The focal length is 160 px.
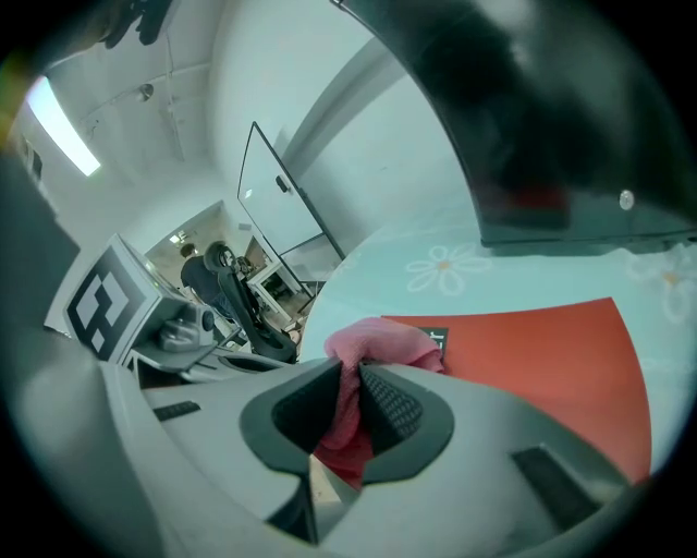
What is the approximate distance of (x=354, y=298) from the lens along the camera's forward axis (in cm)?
35.2

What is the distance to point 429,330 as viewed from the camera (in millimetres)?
149

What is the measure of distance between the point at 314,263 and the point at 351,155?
1439 mm

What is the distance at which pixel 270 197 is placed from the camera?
45.49 inches

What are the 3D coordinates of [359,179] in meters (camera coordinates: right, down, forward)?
(0.063, -0.604, 0.932)

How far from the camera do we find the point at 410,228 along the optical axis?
19.78 inches

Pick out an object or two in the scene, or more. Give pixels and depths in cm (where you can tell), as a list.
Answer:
- book (534, 354)
- cloth (381, 341): 11.2 cm

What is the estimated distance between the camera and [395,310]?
253 millimetres

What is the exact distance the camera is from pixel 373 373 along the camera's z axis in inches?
3.40

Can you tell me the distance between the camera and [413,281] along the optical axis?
0.935ft

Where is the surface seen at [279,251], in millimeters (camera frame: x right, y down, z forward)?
(-812, -292, 1796)

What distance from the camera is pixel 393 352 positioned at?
4.38 inches

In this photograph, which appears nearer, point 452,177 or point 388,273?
point 388,273

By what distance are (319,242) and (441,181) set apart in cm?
129.0

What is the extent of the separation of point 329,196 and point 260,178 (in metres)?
0.56

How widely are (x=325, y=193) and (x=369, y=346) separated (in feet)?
4.24

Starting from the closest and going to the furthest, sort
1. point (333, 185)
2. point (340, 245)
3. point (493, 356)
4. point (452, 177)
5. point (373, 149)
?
point (493, 356)
point (452, 177)
point (373, 149)
point (333, 185)
point (340, 245)

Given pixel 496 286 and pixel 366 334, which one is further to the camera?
pixel 496 286
